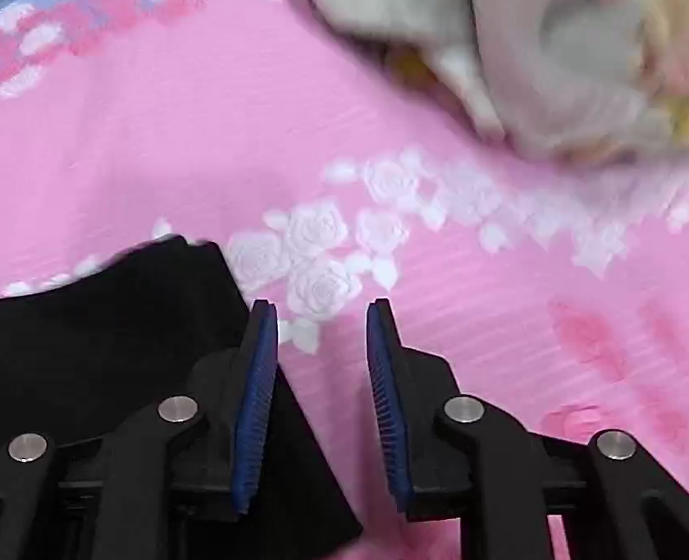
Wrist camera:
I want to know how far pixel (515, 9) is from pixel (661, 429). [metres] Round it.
approx 0.17 metres
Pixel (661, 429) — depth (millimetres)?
About 134 millimetres from the camera.
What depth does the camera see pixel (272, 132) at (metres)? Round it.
Looks like 0.21 metres.
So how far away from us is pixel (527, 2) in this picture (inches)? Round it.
Roughly 7 inches.
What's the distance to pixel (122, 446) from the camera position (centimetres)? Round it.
Approximately 7 centimetres.
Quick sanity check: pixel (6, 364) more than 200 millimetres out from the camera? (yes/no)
no
